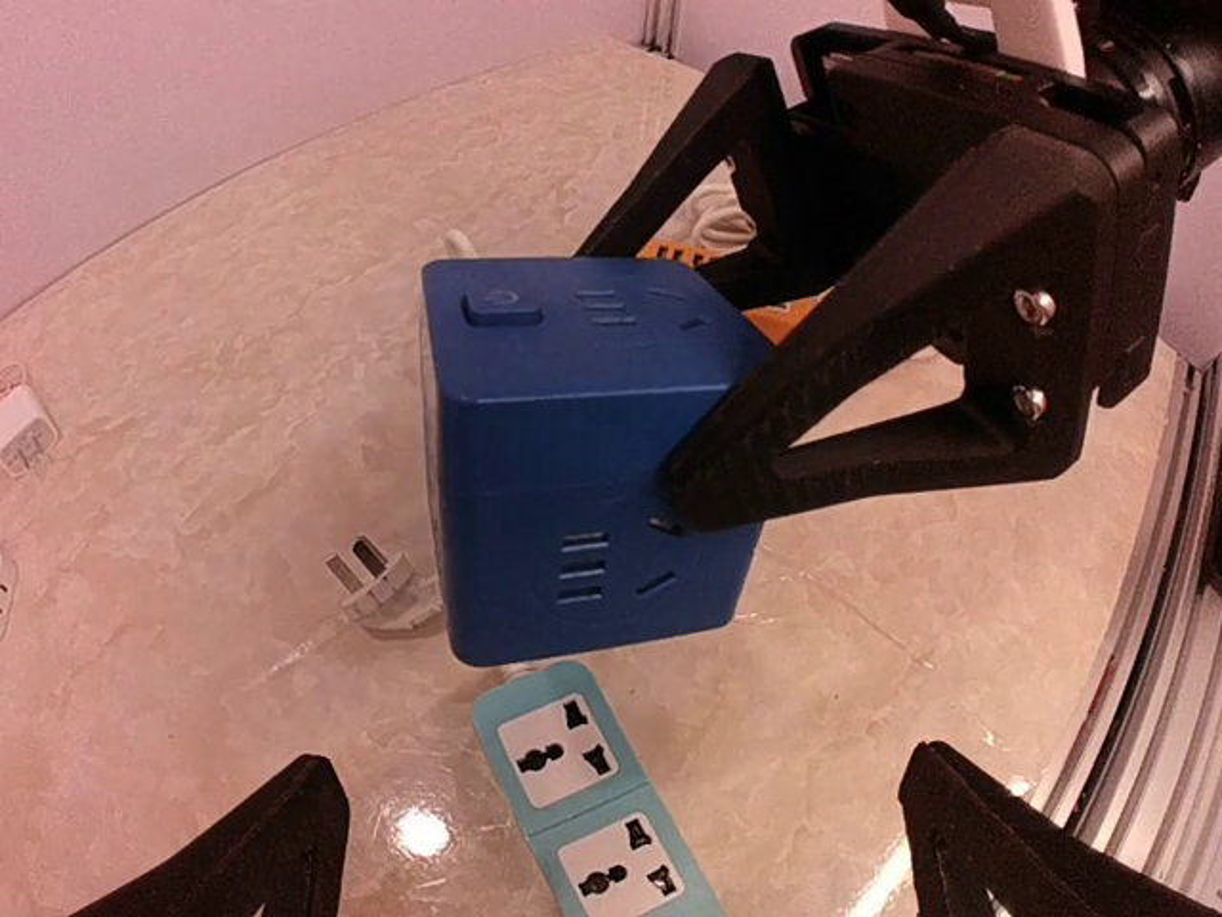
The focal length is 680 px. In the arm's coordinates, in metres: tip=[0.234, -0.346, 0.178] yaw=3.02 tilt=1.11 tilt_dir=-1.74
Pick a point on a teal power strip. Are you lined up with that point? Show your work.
Teal power strip: pixel (604, 839)
Going straight down, the gripper lands at: (588, 855)
Gap right in the picture: about 0.006 m
Gap up in the picture: about 0.006 m
Picture right, in the arm's axes = (cos(yaw), sin(yaw)) = (cos(3.02), sin(3.02)) = (-0.993, 0.121)
Picture up, in the arm's axes = (-sin(yaw), cos(yaw)) = (-0.121, -0.993)
Move = gap right * picture right + gap up * picture up = 0.006 * (-0.993, 0.121) + 0.006 * (-0.121, -0.993) = (-0.007, -0.005) m
New position = tip + move = (0.234, -0.346) + (-0.007, -0.005) = (0.227, -0.351) m
Length of the move = sqrt((-0.007)^2 + (-0.005)^2) = 0.009 m
Lined up (within 0.02 m)? 0.009 < 0.02, so yes
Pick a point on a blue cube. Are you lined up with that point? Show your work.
Blue cube: pixel (575, 367)
Going straight down, the gripper lands at: (588, 855)
Gap right in the picture: about -0.008 m
Gap up in the picture: about 0.055 m
Picture right, in the arm's axes = (cos(yaw), sin(yaw)) = (cos(3.02), sin(3.02)) = (-0.993, 0.121)
Picture up, in the arm's axes = (-sin(yaw), cos(yaw)) = (-0.121, -0.993)
Move = gap right * picture right + gap up * picture up = -0.008 * (-0.993, 0.121) + 0.055 * (-0.121, -0.993) = (0.001, -0.056) m
New position = tip + move = (0.234, -0.346) + (0.001, -0.056) = (0.235, -0.402) m
Length of the move = sqrt(0.001^2 + (-0.056)^2) = 0.056 m
Lined up (within 0.02 m)? 0.056 >= 0.02, so no
